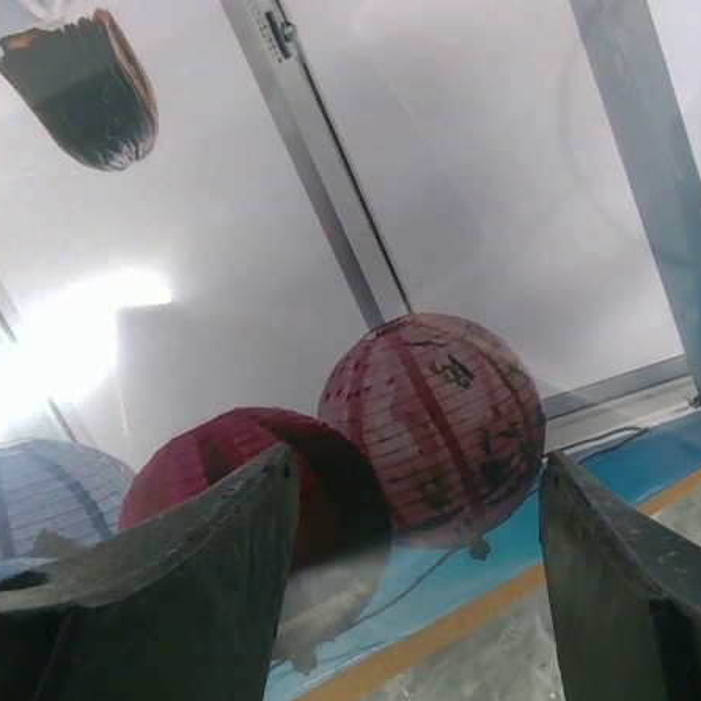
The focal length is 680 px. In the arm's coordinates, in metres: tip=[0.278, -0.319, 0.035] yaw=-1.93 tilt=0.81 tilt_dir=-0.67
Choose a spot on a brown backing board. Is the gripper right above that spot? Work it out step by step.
Brown backing board: pixel (470, 623)
Where the gripper would land: (400, 446)
Gap right in the picture ~ 0.020 m
Gap up in the picture ~ -0.050 m
Picture right, in the arm's axes = (cos(yaw), sin(yaw)) = (cos(-1.93), sin(-1.93)) = (-0.352, -0.936)
Picture up, in the arm's axes = (-sin(yaw), cos(yaw)) = (0.936, -0.352)
Move = gap right * picture right + gap up * picture up = 0.020 * (-0.352, -0.936) + (-0.050) * (0.936, -0.352) = (-0.054, -0.001) m
Target = tip + move = (0.278, -0.319) + (-0.054, -0.001) = (0.224, -0.320) m
Length of the move = sqrt((-0.054)**2 + (-0.001)**2) = 0.054 m
Lined up (within 0.02 m)? 0.054 >= 0.02, so no
